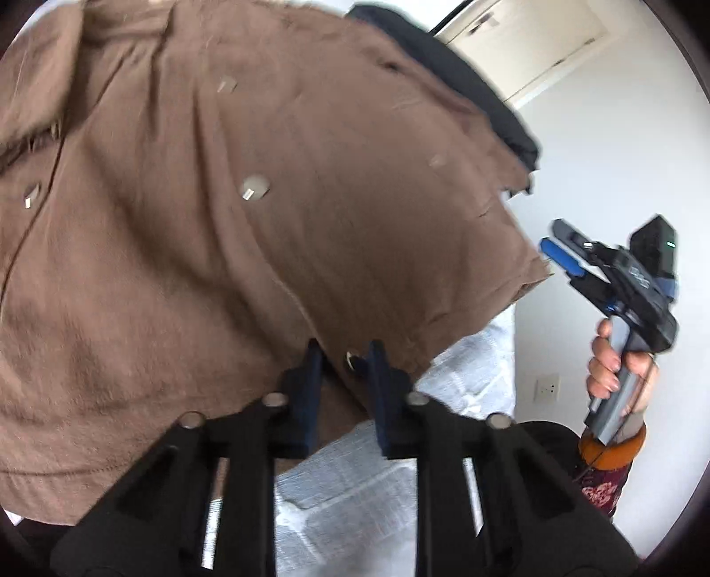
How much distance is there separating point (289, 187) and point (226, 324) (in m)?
0.096

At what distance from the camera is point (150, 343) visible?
10.9 cm

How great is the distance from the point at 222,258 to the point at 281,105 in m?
0.138

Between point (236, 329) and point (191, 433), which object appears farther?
point (236, 329)

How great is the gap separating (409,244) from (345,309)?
0.227 feet

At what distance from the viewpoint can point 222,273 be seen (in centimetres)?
13.6

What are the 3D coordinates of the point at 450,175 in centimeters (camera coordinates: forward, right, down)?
(22.4, 9.6, -10.2)

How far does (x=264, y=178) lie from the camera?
0.533 ft

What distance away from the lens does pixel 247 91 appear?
0.175m

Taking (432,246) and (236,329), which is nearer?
(236,329)

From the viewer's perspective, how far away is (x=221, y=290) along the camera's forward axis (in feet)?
0.438

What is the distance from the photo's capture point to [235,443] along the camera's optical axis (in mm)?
60

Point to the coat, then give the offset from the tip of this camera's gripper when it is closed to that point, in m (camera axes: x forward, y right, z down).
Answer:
[266, 200], offset (0.028, -0.049, -0.088)

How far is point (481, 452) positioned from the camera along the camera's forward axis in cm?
6.5

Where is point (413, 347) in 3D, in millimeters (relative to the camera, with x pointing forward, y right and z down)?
(166, 43, 38)

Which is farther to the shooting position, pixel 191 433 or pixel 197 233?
pixel 197 233

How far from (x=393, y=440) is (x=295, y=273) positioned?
107 mm

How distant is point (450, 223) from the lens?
7.90 inches
